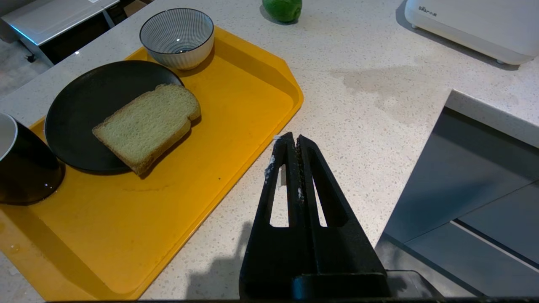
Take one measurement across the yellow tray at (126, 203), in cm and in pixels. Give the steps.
Real span ≈ 42.1 cm
Edge pixels: (30, 283), (289, 69)
Apparent span = √((289 − 30)² + (283 − 69)²) = 336 px
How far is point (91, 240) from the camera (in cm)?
33.2
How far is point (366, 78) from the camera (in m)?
0.475
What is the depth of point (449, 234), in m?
0.821
